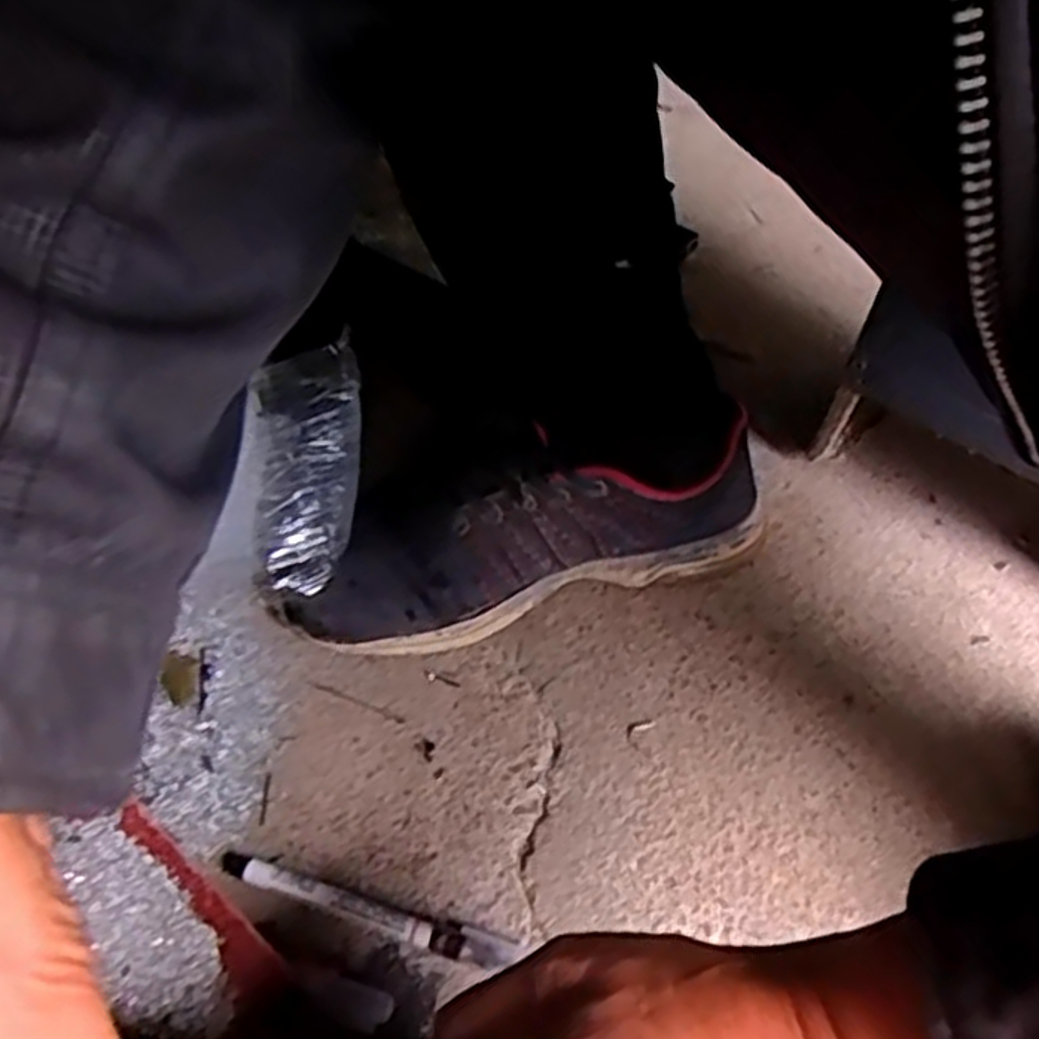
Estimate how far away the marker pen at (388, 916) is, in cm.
42.3
